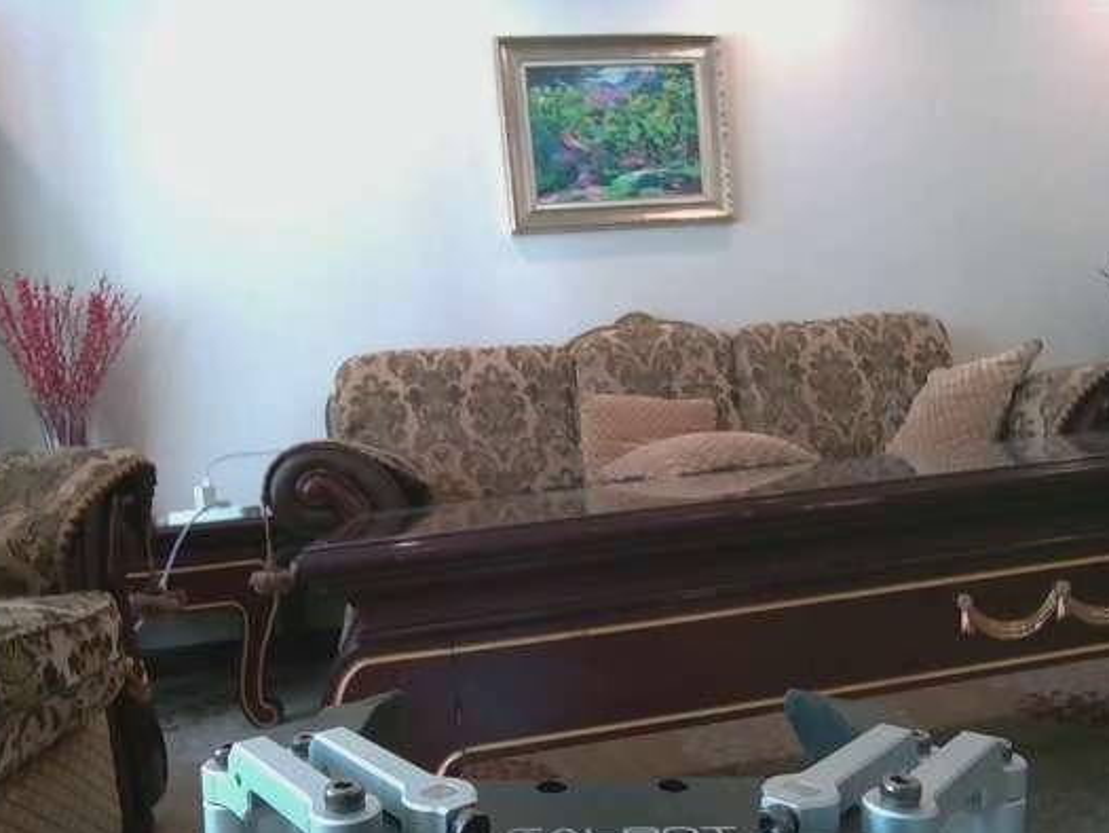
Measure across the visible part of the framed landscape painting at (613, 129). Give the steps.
Real size ≈ 80.2 cm
Edges: (503, 136), (727, 123)
Size in the image = √((727 - 503)² + (136 - 123)²) = 224 px
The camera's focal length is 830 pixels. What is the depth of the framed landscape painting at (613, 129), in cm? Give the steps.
Distance = focal length × real size / size in the image = 830 × 80.2 / 224 = 297.2 cm
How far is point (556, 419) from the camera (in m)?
2.58
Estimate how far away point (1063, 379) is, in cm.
219.4
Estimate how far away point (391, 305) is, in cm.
281.6
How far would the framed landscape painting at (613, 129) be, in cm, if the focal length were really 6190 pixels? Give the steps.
Distance = focal length × real size / size in the image = 6190 × 80.2 / 224 = 2216.2 cm
